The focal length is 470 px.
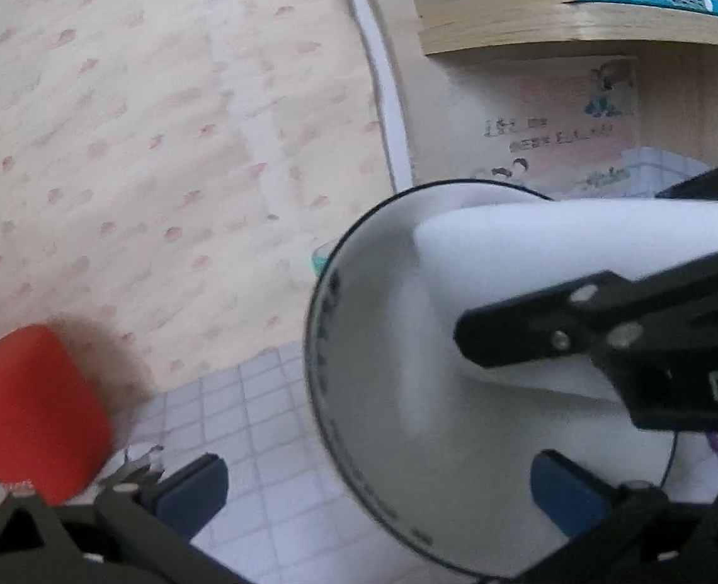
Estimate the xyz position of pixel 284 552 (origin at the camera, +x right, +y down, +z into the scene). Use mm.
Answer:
(-28, 94, 149)

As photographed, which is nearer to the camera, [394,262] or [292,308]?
[394,262]

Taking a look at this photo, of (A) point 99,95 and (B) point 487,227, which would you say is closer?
(B) point 487,227

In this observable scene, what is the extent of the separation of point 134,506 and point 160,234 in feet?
0.57

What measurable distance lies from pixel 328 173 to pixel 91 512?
19.7cm

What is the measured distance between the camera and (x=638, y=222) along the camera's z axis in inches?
3.80

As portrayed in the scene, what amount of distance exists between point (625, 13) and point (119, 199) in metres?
0.23

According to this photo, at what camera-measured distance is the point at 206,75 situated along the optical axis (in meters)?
0.20

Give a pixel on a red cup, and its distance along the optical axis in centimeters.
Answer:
(33, 412), 17.4 centimeters

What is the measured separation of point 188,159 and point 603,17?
0.618ft

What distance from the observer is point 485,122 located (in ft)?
0.75

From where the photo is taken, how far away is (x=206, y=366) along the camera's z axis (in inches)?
10.43

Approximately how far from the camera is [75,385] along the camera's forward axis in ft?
0.67

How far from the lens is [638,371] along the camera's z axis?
67mm

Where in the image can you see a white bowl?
(370, 368)

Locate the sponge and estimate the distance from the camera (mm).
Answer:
(527, 255), 114 mm

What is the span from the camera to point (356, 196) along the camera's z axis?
0.25 metres

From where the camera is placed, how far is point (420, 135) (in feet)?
0.74

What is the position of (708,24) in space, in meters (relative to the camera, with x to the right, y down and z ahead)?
(0.125, -0.103, 0.112)

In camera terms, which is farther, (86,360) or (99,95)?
(86,360)
